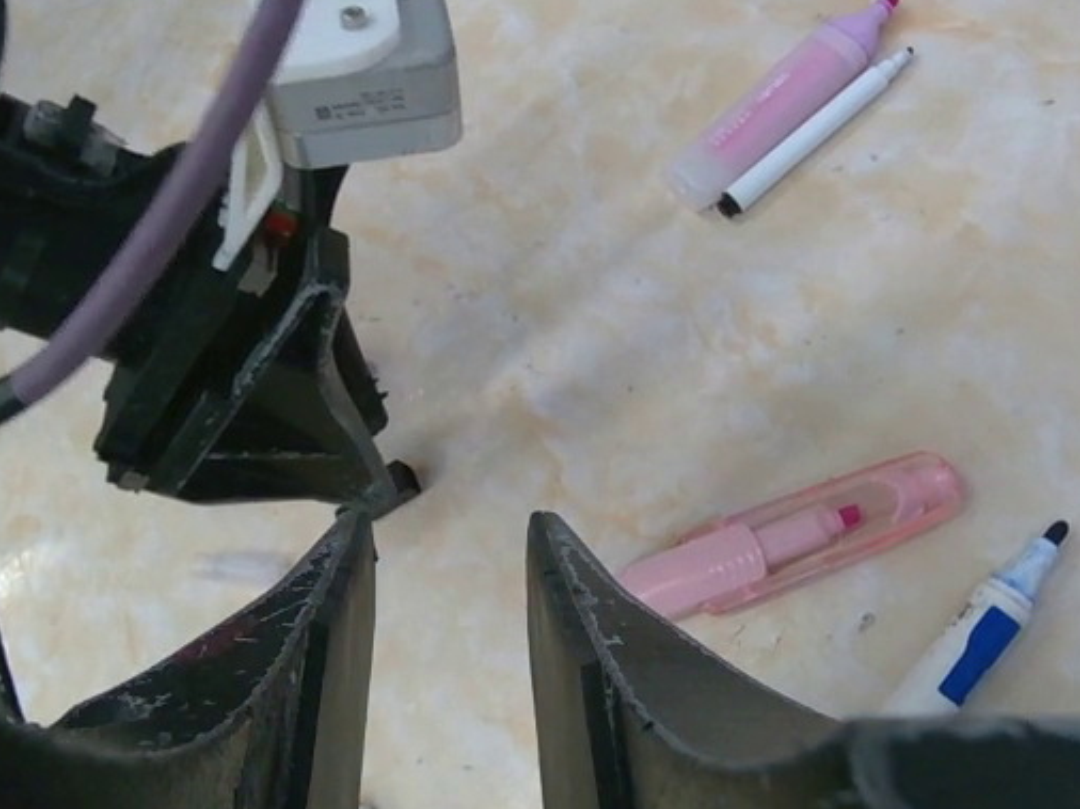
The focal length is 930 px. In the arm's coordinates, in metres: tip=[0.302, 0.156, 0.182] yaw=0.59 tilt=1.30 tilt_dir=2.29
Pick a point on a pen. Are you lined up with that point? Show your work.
Pen: at (970, 647)
Where the gripper would land if it went straight down: (673, 664)
Offset right in the image ≈ 0.083 m
Offset up in the image ≈ -0.002 m
Image right, in the arm's axes = (cos(yaw), sin(yaw)) = (cos(0.59), sin(0.59)) = (0.831, 0.556)
Image up, in the arm's axes = (-sin(yaw), cos(yaw)) = (-0.556, 0.831)
Move = offset right × image right + offset up × image up = 0.083 × (0.831, 0.556) + (-0.002) × (-0.556, 0.831) = (0.070, 0.044) m
Target = tip + move = (0.302, 0.156) + (0.070, 0.044) = (0.372, 0.200) m
Length of the move = √(0.070² + 0.044²) = 0.083 m
Lined up (within 0.02 m)? 0.083 ≥ 0.02, so no
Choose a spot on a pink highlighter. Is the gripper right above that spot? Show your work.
Pink highlighter: at (831, 58)
Where the gripper would land if it went straight down: (673, 664)
Offset right in the image ≈ 0.077 m
Offset up in the image ≈ 0.201 m
Image right, in the arm's axes = (cos(yaw), sin(yaw)) = (cos(0.59), sin(0.59)) = (0.831, 0.556)
Image up, in the arm's axes = (-sin(yaw), cos(yaw)) = (-0.556, 0.831)
Move = offset right × image right + offset up × image up = 0.077 × (0.831, 0.556) + 0.201 × (-0.556, 0.831) = (-0.048, 0.210) m
Target = tip + move = (0.302, 0.156) + (-0.048, 0.210) = (0.254, 0.366) m
Length of the move = √((-0.048)² + 0.210²) = 0.215 m
Lined up (within 0.02 m)? 0.215 ≥ 0.02, so no
